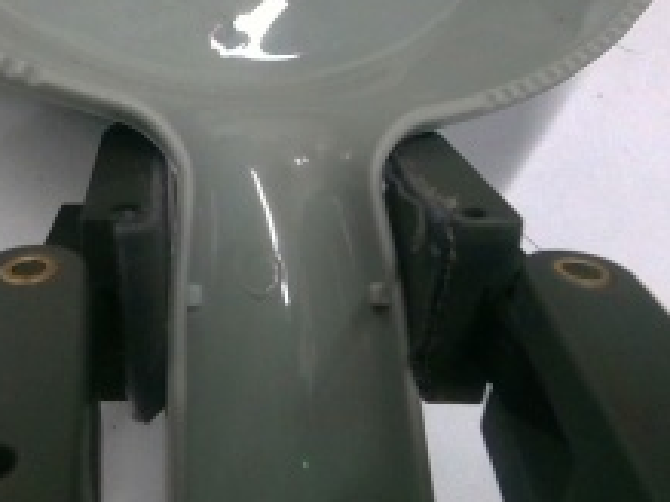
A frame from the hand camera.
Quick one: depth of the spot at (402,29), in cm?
Roughly 13.0 centimeters.
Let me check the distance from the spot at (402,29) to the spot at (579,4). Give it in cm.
Close to 3.0 centimeters.
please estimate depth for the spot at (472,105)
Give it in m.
That's 0.105 meters.
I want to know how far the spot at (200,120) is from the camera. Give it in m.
Its depth is about 0.104 meters.
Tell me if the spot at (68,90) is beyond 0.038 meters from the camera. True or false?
true
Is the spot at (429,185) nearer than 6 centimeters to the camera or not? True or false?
false
